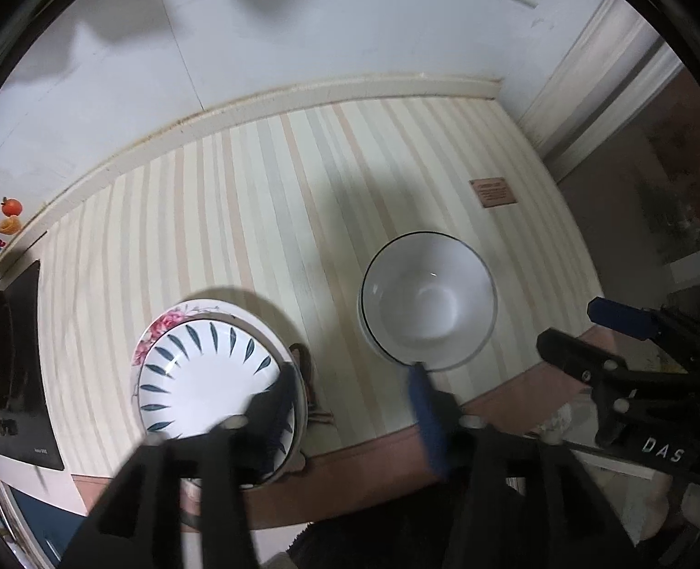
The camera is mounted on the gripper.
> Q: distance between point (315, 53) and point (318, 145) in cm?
14.6
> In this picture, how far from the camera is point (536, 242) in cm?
35.1
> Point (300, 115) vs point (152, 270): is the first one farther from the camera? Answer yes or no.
Yes
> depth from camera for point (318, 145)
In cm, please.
36.2
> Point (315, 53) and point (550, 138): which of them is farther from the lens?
point (550, 138)
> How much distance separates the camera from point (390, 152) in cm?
36.7
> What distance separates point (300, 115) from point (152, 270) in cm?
31.1
